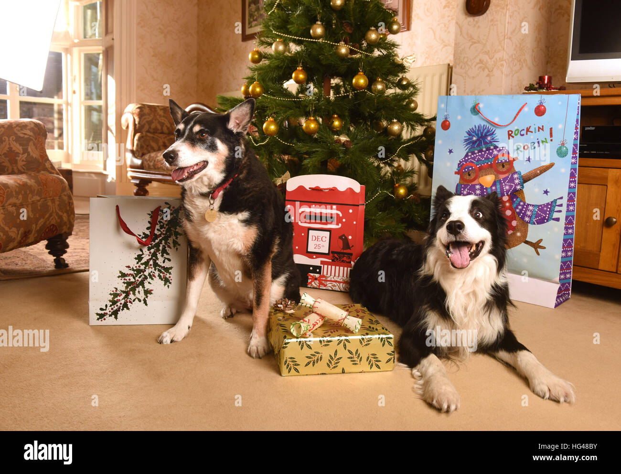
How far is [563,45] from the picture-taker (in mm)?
3244

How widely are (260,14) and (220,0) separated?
1128 mm

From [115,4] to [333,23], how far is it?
15.3ft

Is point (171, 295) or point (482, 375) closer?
point (482, 375)

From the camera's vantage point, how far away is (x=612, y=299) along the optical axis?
270 centimetres

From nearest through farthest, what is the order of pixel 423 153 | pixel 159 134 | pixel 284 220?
pixel 284 220 → pixel 423 153 → pixel 159 134

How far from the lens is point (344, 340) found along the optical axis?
165cm

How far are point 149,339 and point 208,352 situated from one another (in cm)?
29

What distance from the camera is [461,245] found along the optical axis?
1.66m

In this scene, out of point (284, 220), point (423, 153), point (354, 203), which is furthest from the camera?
point (423, 153)

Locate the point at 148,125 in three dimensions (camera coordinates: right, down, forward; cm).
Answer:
(-187, -128, 530)

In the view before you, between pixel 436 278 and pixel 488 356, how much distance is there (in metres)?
0.41

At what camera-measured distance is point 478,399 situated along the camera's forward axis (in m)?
1.50

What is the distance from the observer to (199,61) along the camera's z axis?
6906 mm

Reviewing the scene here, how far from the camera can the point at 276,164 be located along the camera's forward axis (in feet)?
9.81

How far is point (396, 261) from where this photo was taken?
7.09 ft

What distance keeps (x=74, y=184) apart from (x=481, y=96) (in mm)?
6130

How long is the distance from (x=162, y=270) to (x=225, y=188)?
547 mm

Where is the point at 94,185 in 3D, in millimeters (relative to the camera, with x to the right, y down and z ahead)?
(-3147, -748, 6684)

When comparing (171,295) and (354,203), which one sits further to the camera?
(354,203)

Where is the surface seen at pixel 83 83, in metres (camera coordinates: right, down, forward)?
(-3.29, -2.23, 6.66)

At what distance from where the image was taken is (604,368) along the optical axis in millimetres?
1769

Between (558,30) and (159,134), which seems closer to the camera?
(558,30)
